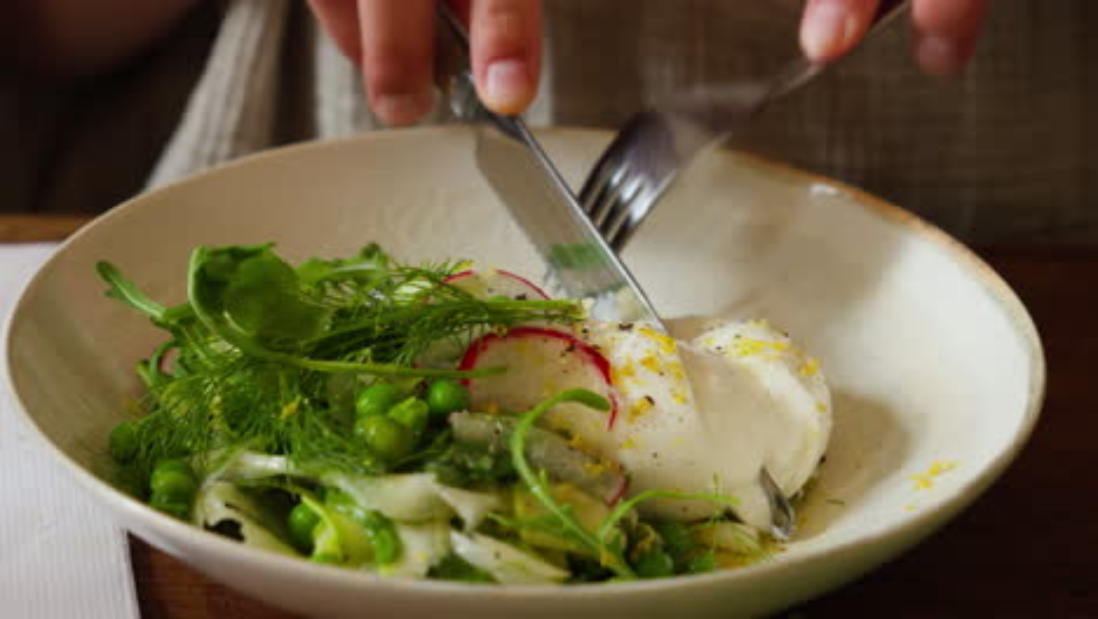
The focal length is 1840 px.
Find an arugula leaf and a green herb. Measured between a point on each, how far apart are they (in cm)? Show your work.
Arugula leaf: at (254, 298), depth ≈ 36.9 cm
Green herb: at (543, 484), depth ≈ 34.6 cm
Gap across the image ≈ 6.8 cm
Depth gap = 36.9 − 34.6 = 2.3 cm
Total distance = √(gap across the image² + depth gap²) = √(6.8² + 2.3²) = 7.2 cm
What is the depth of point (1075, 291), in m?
0.500
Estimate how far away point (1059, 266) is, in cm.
51.1
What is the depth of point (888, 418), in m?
0.422
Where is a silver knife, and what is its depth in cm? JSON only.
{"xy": [543, 202], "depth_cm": 45.7}
